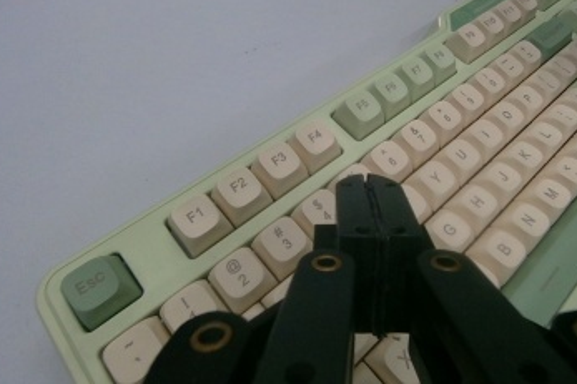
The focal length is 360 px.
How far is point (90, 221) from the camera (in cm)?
16.8
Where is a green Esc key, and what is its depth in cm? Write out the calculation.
Location: (100, 288)
Edges: (84, 265), (115, 312)
Size in the image = sqrt((115 - 84)^2 + (312 - 265)^2) = 56 px
Physical size ≈ 1.8 cm
Distance = focal length * physical size / size in the image = 360 * 1.8 / 56 = 11.6 cm
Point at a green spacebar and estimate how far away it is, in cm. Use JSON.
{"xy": [539, 288], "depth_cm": 13.1}
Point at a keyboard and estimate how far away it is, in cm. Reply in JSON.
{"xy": [504, 120], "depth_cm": 17.4}
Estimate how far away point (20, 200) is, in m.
0.172
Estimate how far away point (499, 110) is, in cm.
17.7
